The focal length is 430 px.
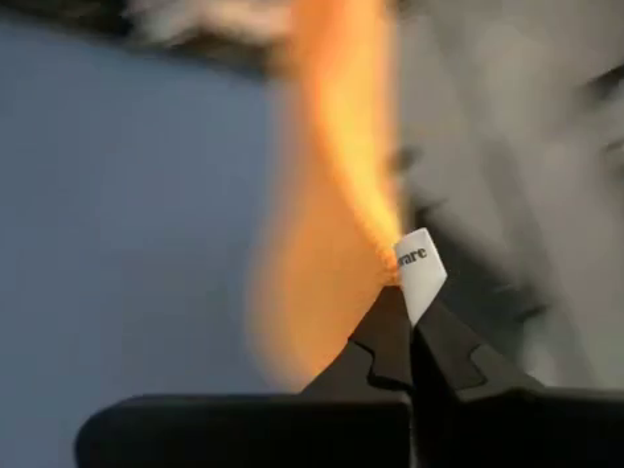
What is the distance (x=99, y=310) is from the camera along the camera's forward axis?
1.492ft

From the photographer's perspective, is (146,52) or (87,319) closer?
(87,319)

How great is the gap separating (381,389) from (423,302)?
34 millimetres

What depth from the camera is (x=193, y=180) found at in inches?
21.93

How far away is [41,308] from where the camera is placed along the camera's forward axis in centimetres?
44.0

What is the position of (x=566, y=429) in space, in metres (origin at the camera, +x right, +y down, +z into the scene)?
(0.021, 0.017, 0.034)

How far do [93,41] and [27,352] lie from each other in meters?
0.417

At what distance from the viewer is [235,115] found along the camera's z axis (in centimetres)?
62.7

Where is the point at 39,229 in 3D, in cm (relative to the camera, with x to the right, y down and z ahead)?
(-28.1, -0.5, 47.4)

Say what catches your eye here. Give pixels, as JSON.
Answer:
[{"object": "small smooth white tag", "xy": [419, 271]}]

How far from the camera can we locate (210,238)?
52.8 cm

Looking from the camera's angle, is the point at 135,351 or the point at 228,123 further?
the point at 228,123

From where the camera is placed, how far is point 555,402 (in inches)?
1.35

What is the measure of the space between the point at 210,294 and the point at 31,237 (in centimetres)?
18.7

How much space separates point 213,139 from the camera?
596mm

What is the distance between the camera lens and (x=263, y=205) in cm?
57.2

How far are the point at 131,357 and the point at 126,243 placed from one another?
4.94 inches
